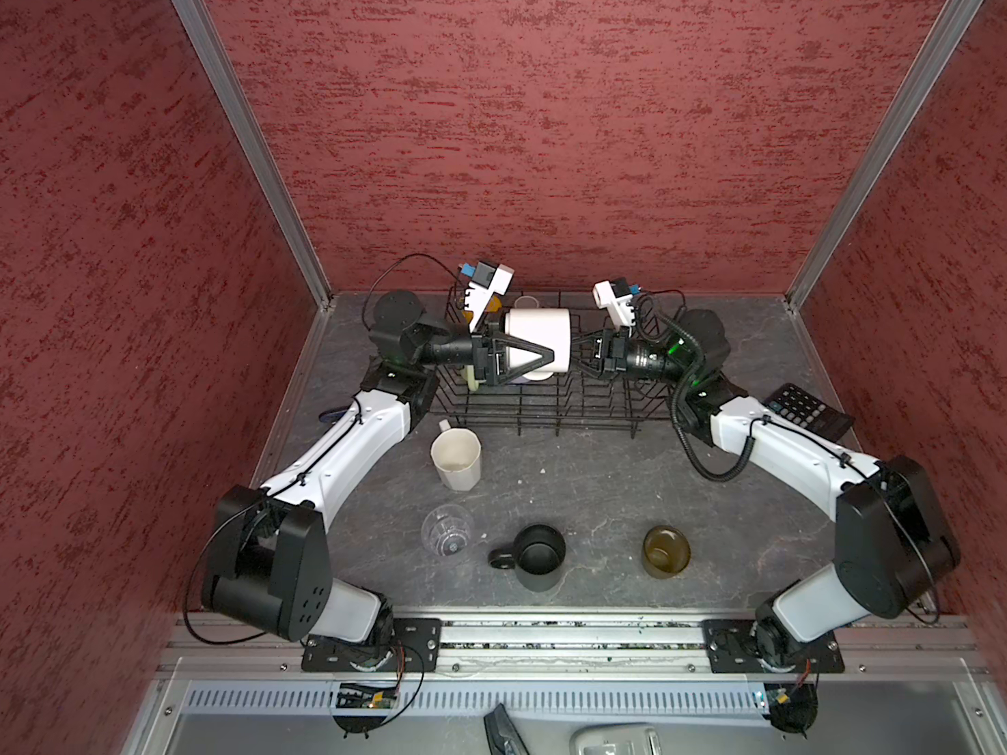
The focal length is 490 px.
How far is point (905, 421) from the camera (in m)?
0.909
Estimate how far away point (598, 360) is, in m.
0.672
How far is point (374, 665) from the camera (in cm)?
71.8
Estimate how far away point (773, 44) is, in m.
0.828
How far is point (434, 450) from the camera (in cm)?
84.8
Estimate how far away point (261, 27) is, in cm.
81.3
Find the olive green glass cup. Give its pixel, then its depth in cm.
(665, 551), 84.3 cm
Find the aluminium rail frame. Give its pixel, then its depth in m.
(906, 688), 0.760 m
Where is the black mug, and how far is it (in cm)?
(538, 549), 83.4 cm
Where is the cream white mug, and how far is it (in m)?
(456, 452), 0.908 m
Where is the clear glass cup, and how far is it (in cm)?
(447, 529), 86.0 cm
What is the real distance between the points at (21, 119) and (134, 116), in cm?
16.6
